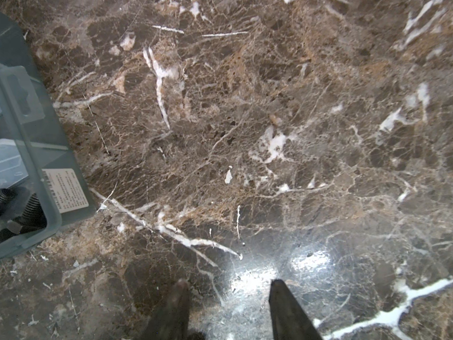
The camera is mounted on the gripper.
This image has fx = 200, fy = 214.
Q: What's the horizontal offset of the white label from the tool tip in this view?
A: Probably 13.9 centimetres to the left.
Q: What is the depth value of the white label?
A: It's 16.6 centimetres away.
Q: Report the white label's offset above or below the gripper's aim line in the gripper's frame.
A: That's 1.2 centimetres up, gripper frame.
